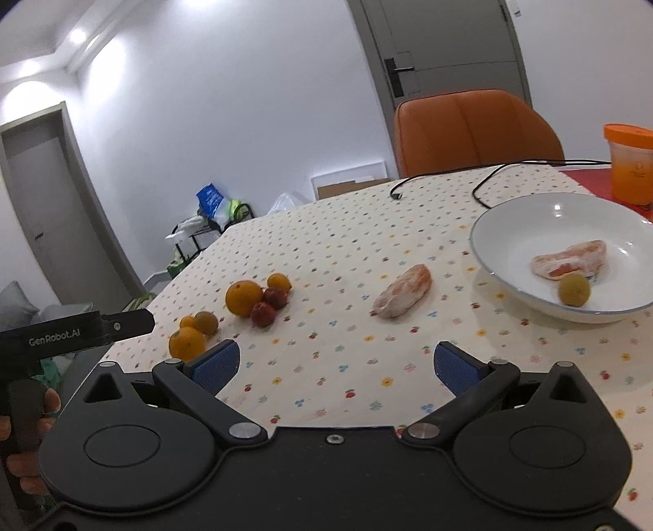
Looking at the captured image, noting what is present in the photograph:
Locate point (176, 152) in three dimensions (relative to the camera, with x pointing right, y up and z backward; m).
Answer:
(-1.126, 0.836, -1.836)

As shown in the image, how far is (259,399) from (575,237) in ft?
1.104

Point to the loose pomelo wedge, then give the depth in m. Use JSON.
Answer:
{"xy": [402, 295], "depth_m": 0.246}

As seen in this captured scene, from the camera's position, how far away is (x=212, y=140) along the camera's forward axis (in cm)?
175.5

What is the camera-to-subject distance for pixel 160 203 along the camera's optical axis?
208.0 centimetres

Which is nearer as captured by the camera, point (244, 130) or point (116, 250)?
point (244, 130)

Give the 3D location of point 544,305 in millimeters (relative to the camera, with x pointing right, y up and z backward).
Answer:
(134, -22, -163)

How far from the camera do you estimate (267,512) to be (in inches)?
1.39

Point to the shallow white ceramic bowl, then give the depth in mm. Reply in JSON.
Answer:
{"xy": [509, 220], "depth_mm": 277}

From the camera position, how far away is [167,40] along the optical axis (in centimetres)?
138.7

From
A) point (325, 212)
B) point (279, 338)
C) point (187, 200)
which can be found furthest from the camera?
point (187, 200)

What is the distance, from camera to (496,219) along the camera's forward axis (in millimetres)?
276

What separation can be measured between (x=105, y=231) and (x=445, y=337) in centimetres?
282.9

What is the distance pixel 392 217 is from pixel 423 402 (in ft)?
0.985

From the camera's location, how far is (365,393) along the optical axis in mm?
192

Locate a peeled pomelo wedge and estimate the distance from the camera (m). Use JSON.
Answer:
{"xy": [567, 259], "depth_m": 0.202}

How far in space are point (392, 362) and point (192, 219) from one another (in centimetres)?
202.7

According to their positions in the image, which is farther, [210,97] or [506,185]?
[210,97]

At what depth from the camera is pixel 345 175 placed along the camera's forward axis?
172.2cm

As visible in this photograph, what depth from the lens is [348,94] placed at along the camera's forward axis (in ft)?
4.893
